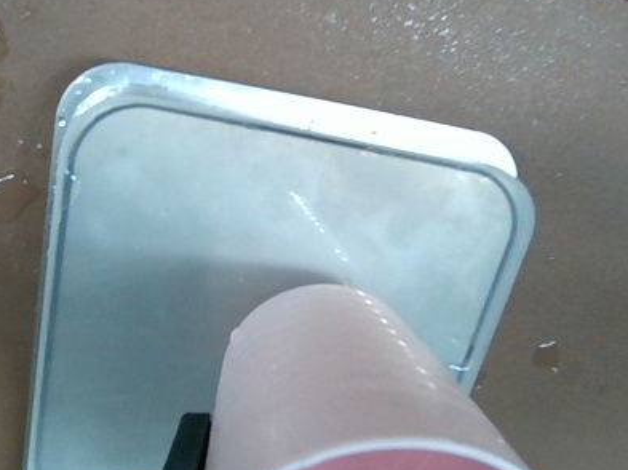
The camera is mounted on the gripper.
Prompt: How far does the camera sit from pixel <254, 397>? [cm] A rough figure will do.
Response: It's 13 cm away.

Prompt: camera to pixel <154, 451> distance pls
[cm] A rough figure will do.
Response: That's 20 cm.

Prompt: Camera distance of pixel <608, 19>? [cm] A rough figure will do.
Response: 22 cm.

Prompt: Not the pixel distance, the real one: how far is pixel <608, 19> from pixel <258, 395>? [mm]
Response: 175 mm or so.

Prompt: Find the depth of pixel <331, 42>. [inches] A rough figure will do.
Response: About 8 in.

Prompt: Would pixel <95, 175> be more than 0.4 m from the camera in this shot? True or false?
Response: false

